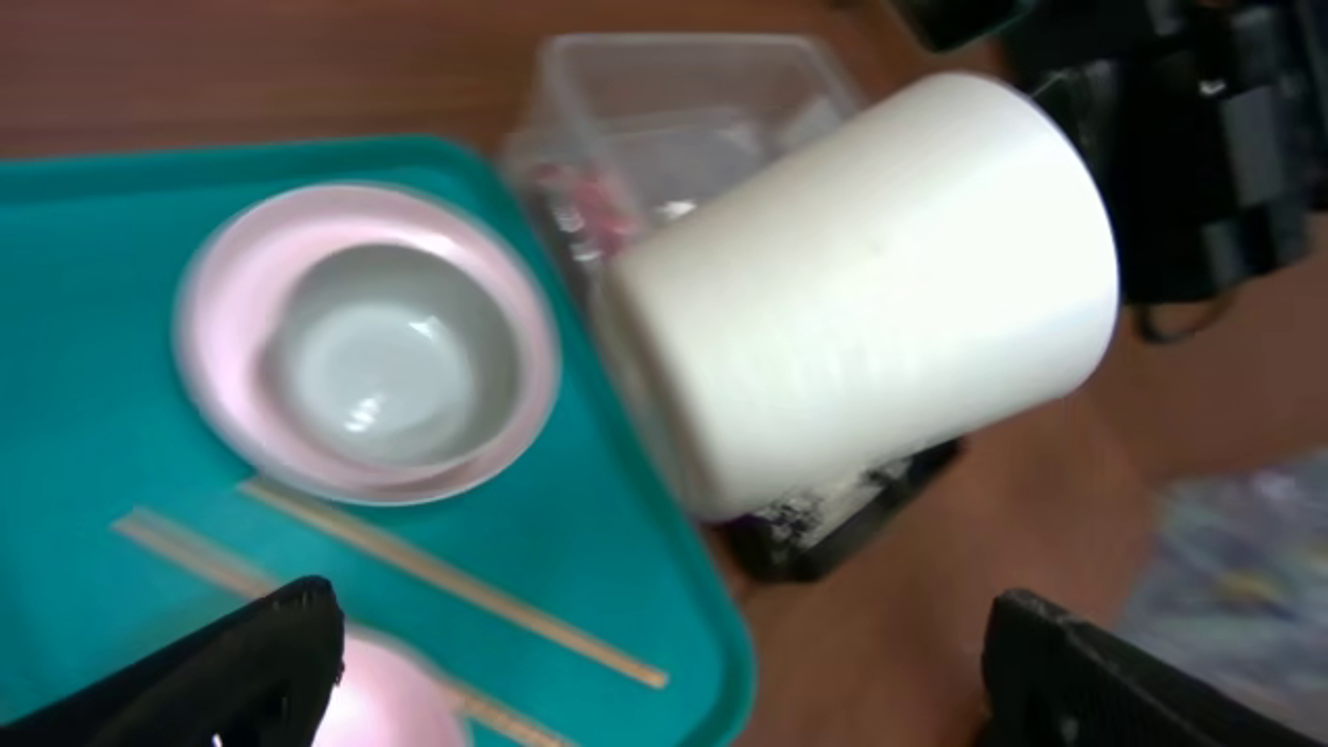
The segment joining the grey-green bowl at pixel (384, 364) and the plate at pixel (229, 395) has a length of 3.0 inches.
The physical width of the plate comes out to 7.6 inches.
